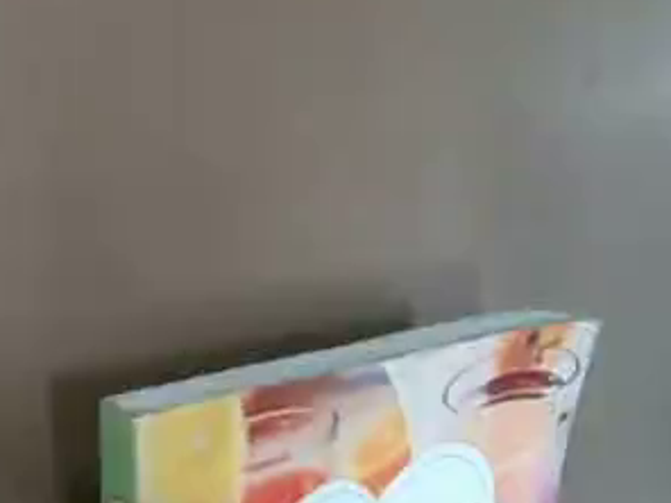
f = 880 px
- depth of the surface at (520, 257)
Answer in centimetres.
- About 34.0 centimetres.
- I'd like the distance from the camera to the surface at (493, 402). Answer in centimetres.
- About 26.4 centimetres.
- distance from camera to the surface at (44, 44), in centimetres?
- About 19.6 centimetres.
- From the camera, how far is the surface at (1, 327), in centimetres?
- About 18.7 centimetres.
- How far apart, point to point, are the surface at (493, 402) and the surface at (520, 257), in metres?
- About 0.090 metres.
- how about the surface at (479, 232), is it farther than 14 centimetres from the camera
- Yep.
